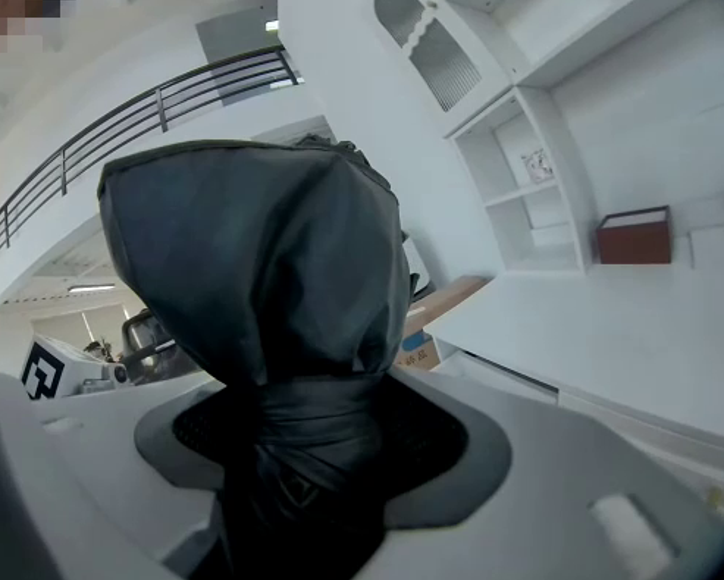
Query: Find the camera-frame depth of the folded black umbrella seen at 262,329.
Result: 0.07 meters
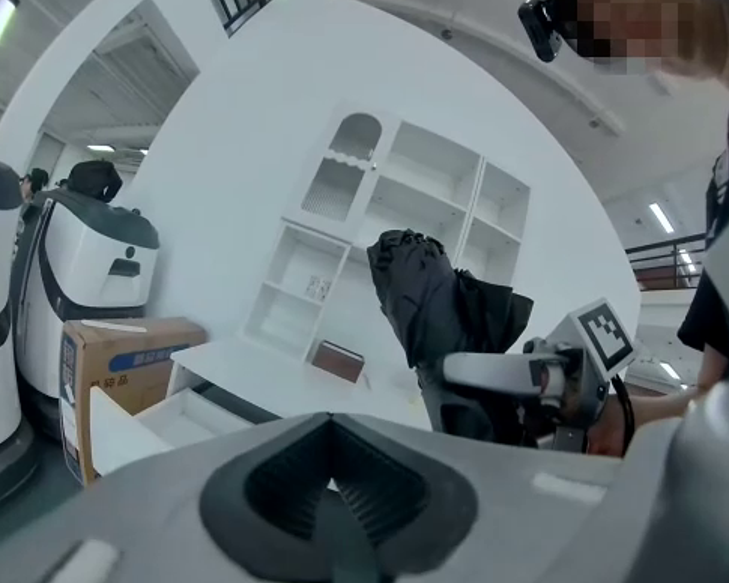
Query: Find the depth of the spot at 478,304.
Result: 0.18 meters
